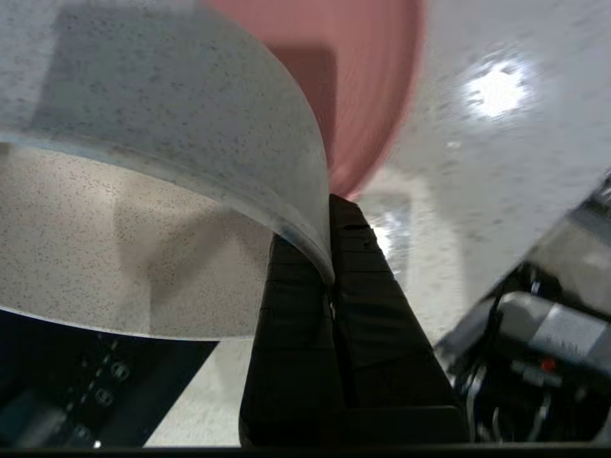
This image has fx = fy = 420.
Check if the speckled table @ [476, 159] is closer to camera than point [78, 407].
Yes
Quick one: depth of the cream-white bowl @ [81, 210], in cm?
17.0 centimetres.
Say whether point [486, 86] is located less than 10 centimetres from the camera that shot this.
No
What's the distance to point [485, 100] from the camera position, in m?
0.179 metres, roughly.
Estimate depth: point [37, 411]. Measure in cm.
About 28.2 centimetres.
